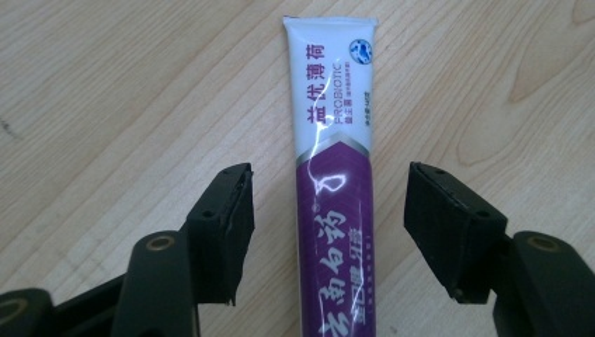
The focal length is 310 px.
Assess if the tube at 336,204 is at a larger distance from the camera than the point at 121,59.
no
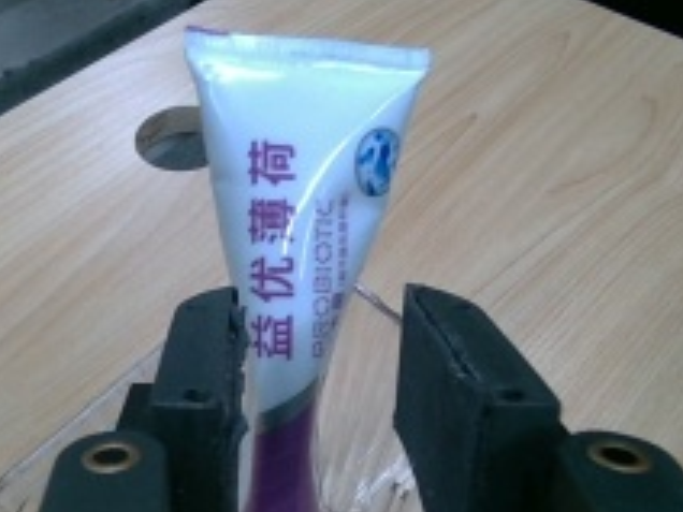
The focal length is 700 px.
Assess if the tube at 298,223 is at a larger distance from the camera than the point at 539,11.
no
